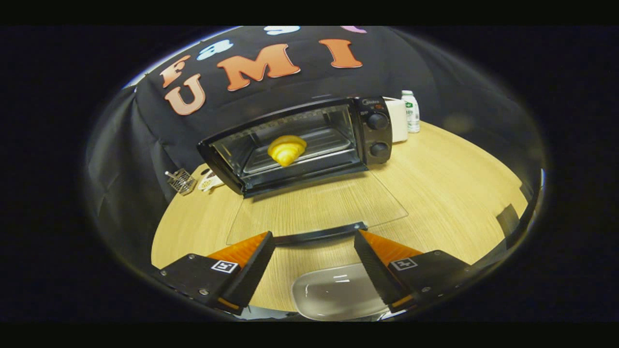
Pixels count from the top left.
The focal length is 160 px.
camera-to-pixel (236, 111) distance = 694 millimeters
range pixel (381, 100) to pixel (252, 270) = 312 millimeters
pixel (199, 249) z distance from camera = 263 millimeters
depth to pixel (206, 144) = 251 millimeters
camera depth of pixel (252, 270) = 86 millimeters
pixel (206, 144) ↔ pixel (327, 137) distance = 288 millimeters
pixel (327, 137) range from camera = 394 millimeters
